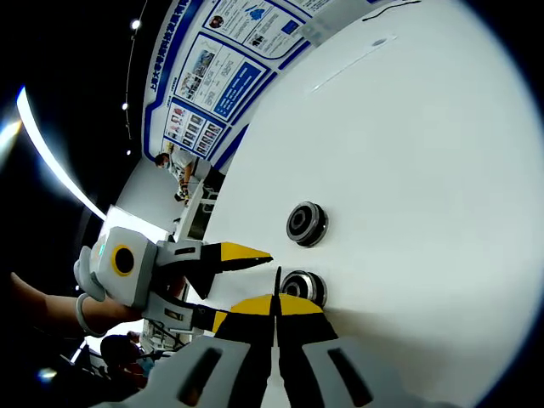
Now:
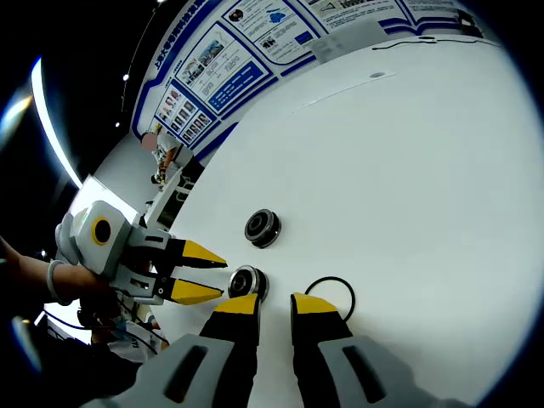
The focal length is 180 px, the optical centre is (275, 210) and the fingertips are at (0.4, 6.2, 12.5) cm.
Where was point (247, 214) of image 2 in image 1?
[285, 212]
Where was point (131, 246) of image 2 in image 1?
[160, 265]
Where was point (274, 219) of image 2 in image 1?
[319, 212]
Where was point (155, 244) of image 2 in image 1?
[188, 256]
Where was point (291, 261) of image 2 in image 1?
[348, 257]
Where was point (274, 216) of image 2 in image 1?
[319, 208]
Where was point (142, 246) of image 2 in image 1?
[172, 262]
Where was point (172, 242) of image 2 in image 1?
[206, 249]
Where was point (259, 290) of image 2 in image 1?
[317, 297]
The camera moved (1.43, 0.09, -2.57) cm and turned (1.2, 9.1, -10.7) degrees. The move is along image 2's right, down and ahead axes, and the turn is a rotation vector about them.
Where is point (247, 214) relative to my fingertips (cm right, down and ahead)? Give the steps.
Same point in image 1: (285, 212)
Lens distortion: small
Without the rotation = (285, 212) rotated by (-1.2, -9.1, 10.7) degrees = (256, 215)
Disparity in x = 256 - 247 = 9 px, too small to triangulate
Depth by eye: about 26.7 cm
Right of the camera = (x - centre x) * depth / focal length = (247 - 275) * 26.7 / 180 = -4.2 cm
Down from the camera = (y - centre y) * depth / focal length = (214 - 210) * 26.7 / 180 = 0.6 cm
Offset = (right, down, depth) - fingertips = (-4.2, 0.6, 26.7) - (0.4, 6.2, 12.5) = (-4.6, -5.6, 14.2) cm
Between the fingers? no
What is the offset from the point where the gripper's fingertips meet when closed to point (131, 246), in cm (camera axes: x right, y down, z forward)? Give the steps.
Same point in image 1: (160, 265)
Lens distortion: too large to triangulate
Depth by eye: about 15.2 cm
Right of the camera: about -16.2 cm
Down from the camera: about 4.1 cm
Offset = (right, down, depth) - fingertips = (-16.2, 4.1, 15.2) - (0.4, 6.2, 12.5) = (-16.6, -2.1, 2.7) cm
Between the fingers? no
